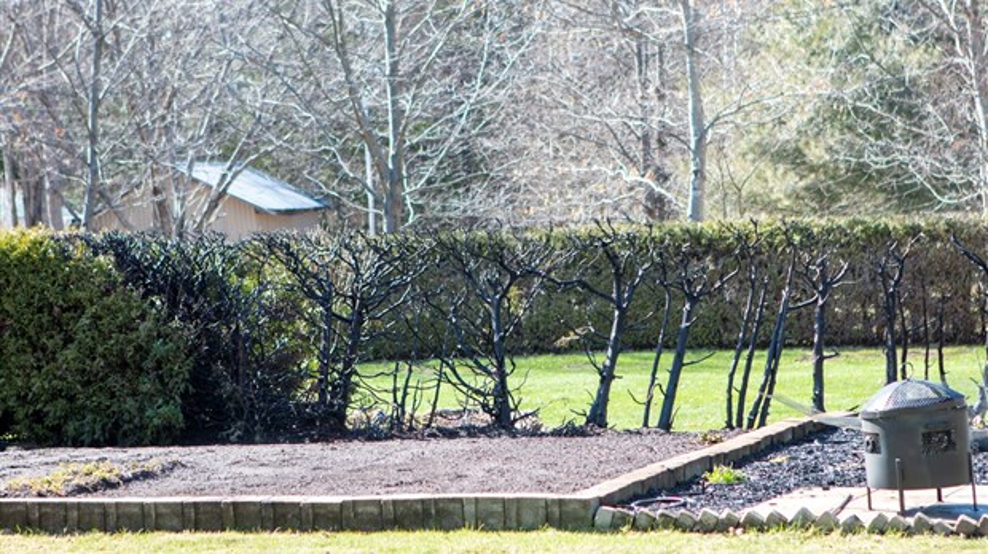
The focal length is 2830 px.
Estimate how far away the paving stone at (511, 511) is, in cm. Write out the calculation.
Edges: (510, 498), (511, 529)
Real size ≈ 15.0 cm
Apparent size = √((511 − 510)² + (529 − 498)²) = 31 px
Depth = focal length × real size ÷ apparent size = 2830 × 15.0 ÷ 31 = 1369.4 cm
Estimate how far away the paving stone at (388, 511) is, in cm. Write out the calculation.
Edges: (387, 499), (388, 529)
Real size ≈ 14.7 cm
Apparent size = √((388 − 387)² + (529 − 499)²) = 30 px
Depth = focal length × real size ÷ apparent size = 2830 × 14.7 ÷ 30 = 1386.7 cm
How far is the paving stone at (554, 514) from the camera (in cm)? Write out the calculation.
Edges: (552, 497), (553, 527)
Real size ≈ 14.4 cm
Apparent size = √((553 − 552)² + (527 − 497)²) = 30 px
Depth = focal length × real size ÷ apparent size = 2830 × 14.4 ÷ 30 = 1358.4 cm
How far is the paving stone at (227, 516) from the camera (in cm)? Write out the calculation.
Edges: (226, 500), (229, 529)
Real size ≈ 14.8 cm
Apparent size = √((229 − 226)² + (529 − 500)²) = 29 px
Depth = focal length × real size ÷ apparent size = 2830 × 14.8 ÷ 29 = 1444.3 cm
